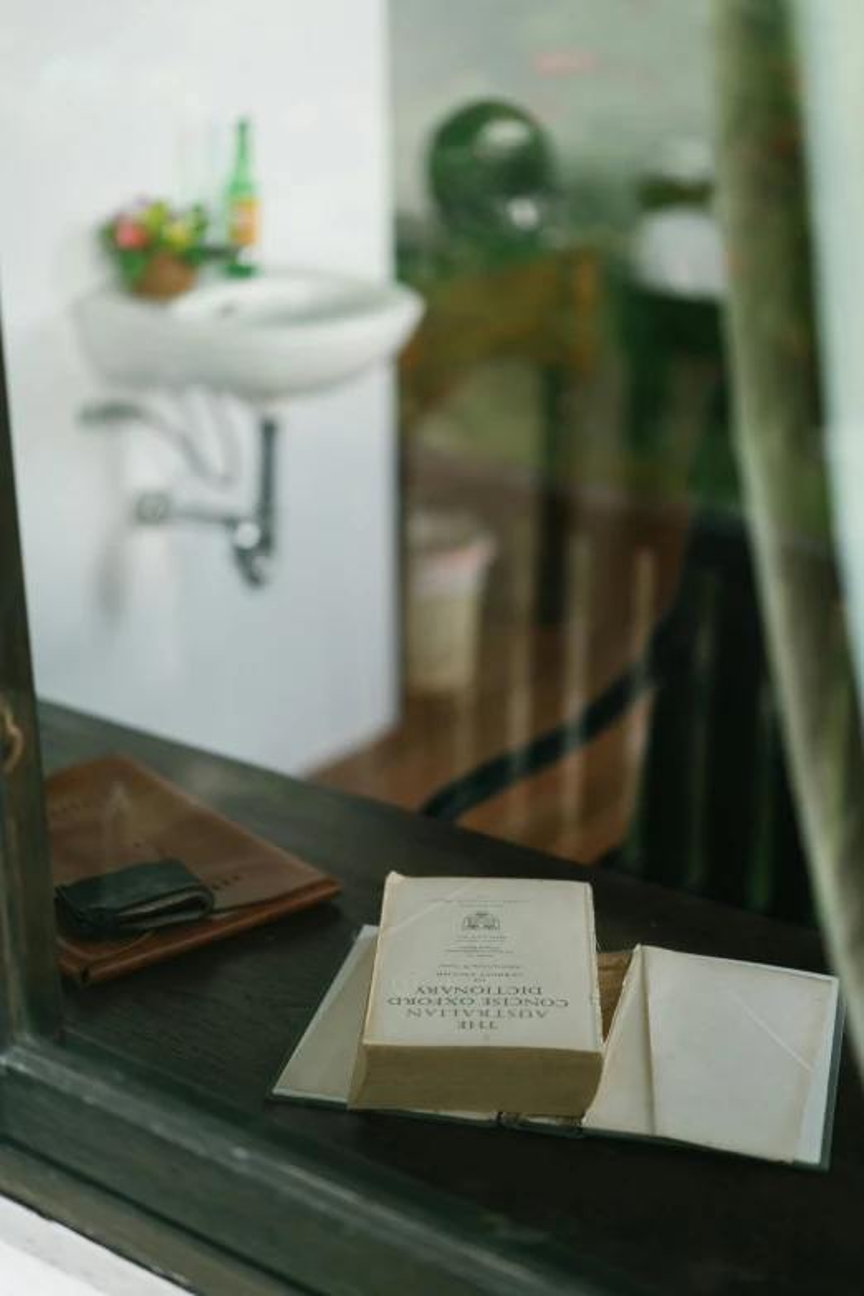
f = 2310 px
distance between the green glass bottle near (242, 207) and the open book near (656, 1056) (meters): 1.87
the black leather wallet near (133, 901) depth estimate (meters): 1.64
the point at (136, 194) distance from viewpoint (meters): 2.90
the open book near (656, 1056) distance to camera (meters): 1.44
depth at the brown leather folder near (153, 831) (meters): 1.76
the green glass bottle near (242, 207) distance from lens (meters): 3.06
distance from camera to the metal pipe under sink near (235, 523) (meters): 3.13
the point at (315, 588) depth (from camera) (meters): 3.49
